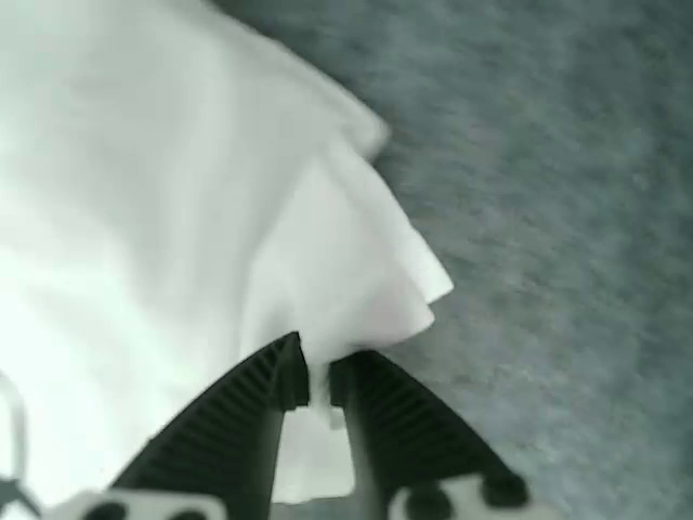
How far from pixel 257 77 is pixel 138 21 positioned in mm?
35

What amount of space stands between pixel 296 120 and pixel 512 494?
0.319 feet

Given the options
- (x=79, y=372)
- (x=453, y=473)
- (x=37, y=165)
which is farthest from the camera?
(x=79, y=372)

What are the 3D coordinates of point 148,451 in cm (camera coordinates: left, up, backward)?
(3.5, -3.3, -8.7)

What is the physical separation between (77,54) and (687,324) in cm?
19.5

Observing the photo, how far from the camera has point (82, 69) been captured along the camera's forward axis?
0.440ft

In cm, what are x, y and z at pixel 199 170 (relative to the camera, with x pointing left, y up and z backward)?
(3.9, 2.4, -13.2)

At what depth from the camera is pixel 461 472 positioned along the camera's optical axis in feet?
0.269

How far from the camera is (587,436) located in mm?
166

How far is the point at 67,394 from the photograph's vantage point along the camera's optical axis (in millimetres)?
166

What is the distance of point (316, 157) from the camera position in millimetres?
129

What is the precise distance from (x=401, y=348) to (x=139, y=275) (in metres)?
0.083

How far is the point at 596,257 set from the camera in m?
0.146

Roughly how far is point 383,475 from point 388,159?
0.279ft

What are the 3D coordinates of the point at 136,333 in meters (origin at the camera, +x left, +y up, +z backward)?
(0.063, -0.022, -0.149)

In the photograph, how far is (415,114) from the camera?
0.445 feet

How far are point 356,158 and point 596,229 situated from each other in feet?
0.244

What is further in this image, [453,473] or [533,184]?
[533,184]

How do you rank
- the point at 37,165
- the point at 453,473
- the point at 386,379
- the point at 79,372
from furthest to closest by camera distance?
the point at 79,372
the point at 37,165
the point at 386,379
the point at 453,473

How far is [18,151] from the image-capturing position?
0.456ft

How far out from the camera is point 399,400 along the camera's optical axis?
0.104 meters

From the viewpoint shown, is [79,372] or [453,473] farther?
[79,372]

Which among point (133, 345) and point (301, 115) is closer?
point (301, 115)
